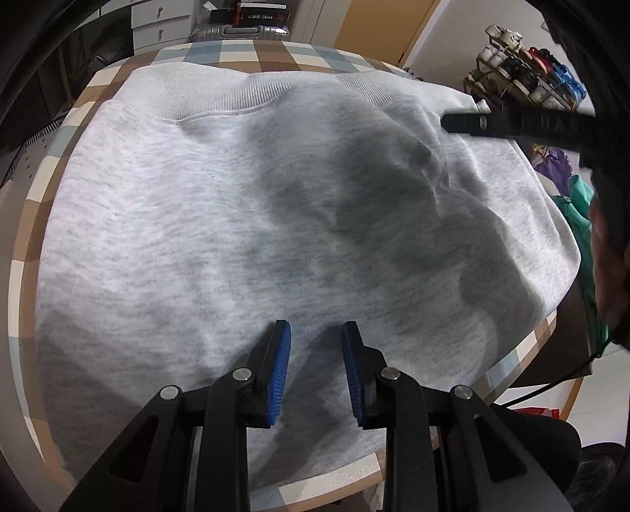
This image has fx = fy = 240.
is the spot at 314,427 nearer to camera compared to the large light grey sweatshirt at 244,221
Yep.
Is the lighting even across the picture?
No, there are soft shadows across the middle and the edges are darker.
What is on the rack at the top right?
Several pairs of shoes are on the rack.
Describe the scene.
A light grey heathered garment is spread over a surface with a brown, cream and blue checked covering. Black gripper jaws with blue pads reach in from the bottom, and another dark gripper arm comes in from the right. Behind are white drawers, a door and a rack of shoes.
What depth does the camera see the spot at 457,347 at, in cm?
Estimated at 13.4 cm.
Find the distance between the spot at 189,275 and the camera. Give it in cm.
It's 12.1 cm away.
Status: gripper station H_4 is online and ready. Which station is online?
Station H_4
